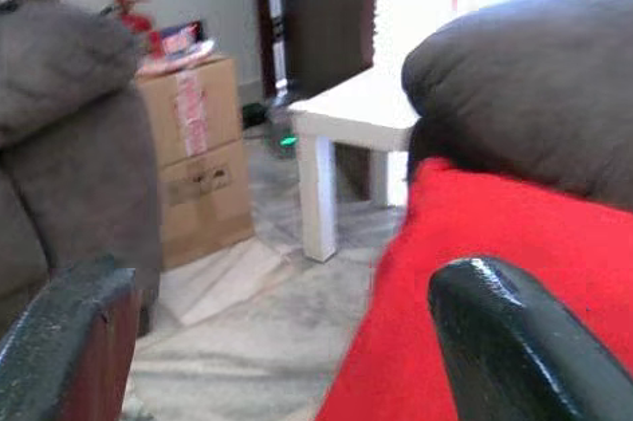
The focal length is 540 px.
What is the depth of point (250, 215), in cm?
124.3
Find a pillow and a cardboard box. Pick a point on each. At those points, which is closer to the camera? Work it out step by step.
Pillow: pixel (545, 85), depth ≈ 43.1 cm
Cardboard box: pixel (205, 187), depth ≈ 115.5 cm
Compare the depths: 43.1 < 115.5
Closer to the camera: pillow
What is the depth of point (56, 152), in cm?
79.9
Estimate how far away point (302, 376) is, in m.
0.901
